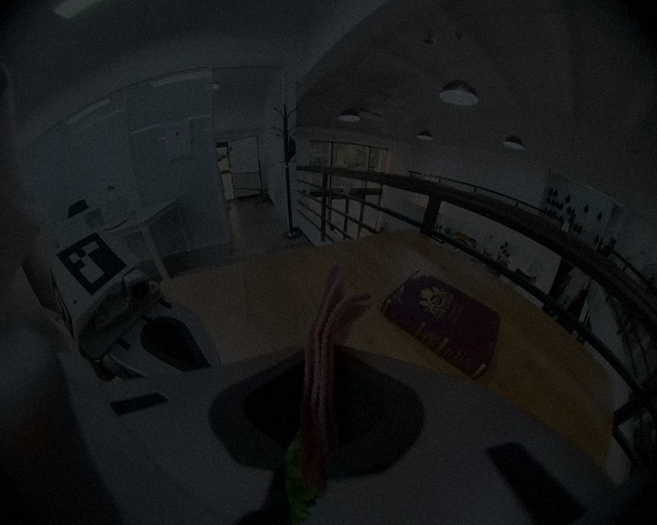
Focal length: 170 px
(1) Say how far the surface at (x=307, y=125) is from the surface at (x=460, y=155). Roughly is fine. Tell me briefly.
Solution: Estimated: 442 cm.
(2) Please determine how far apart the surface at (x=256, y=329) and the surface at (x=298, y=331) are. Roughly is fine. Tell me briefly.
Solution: Around 8 cm, point to point.
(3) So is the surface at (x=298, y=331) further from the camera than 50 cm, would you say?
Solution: no
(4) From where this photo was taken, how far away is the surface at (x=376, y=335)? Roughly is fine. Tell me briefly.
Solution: 31 cm, roughly.
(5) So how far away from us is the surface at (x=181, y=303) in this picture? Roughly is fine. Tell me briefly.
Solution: Close to 34 cm.
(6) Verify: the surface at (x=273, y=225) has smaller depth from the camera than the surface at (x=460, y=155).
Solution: yes
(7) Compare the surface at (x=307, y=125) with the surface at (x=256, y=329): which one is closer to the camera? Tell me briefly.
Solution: The surface at (x=256, y=329) is nearer.
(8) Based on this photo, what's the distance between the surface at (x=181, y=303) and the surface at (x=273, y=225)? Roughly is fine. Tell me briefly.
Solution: It's about 265 cm.
